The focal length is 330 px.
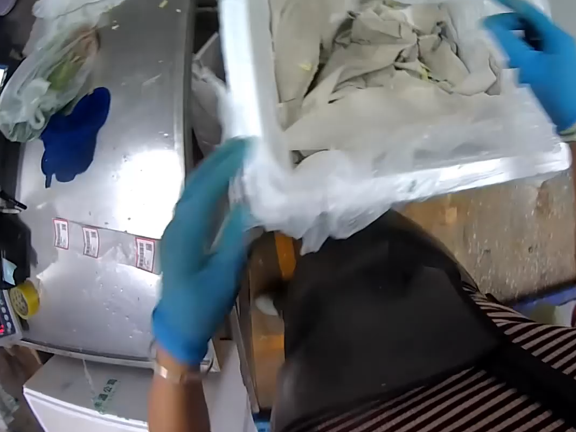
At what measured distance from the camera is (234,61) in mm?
345

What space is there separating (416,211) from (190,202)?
4.282ft

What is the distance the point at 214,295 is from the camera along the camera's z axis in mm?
239

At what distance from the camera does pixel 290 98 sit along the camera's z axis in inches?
23.54

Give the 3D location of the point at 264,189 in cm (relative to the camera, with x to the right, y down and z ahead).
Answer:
(-2.6, -2.9, 36.7)

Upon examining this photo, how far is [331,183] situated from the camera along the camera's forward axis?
1.132 ft

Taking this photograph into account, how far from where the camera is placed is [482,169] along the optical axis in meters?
0.343

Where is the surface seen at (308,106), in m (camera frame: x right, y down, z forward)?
(0.030, -0.186, 0.549)

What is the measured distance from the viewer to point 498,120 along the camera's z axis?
357 millimetres

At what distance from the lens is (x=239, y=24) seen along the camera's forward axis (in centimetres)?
33.3

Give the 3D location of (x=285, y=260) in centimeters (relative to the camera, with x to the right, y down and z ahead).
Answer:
(-1.5, 19.2, 145.0)

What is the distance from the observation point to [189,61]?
0.606 m

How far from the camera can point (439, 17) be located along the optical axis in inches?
20.43
